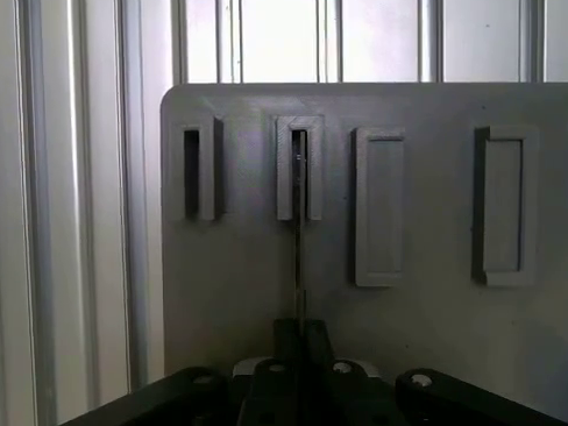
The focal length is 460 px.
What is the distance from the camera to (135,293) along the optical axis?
0.187 metres

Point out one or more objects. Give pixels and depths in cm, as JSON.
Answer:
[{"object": "plate", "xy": [416, 339], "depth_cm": 18.2}, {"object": "narrow slotted block", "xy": [300, 172], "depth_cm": 15.6}]

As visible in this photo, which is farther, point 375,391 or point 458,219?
point 458,219

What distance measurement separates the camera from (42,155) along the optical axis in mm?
182

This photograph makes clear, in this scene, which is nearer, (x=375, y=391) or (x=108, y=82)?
(x=375, y=391)

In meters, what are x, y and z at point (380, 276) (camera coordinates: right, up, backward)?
(0.035, -0.023, -0.169)

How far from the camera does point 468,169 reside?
17.6 cm

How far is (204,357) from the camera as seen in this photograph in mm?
181

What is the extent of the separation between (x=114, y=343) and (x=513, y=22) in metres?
0.205

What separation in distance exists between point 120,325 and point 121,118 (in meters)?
0.084

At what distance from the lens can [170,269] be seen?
17.8 centimetres

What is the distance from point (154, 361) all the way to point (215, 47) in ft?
0.425

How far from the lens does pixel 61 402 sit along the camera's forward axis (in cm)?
18.7

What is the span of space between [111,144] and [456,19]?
0.479ft

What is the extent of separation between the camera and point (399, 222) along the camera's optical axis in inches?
6.69

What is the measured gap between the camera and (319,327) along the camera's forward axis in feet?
0.484

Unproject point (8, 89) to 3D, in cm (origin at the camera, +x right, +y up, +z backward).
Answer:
(-11.1, 5.0, -17.7)
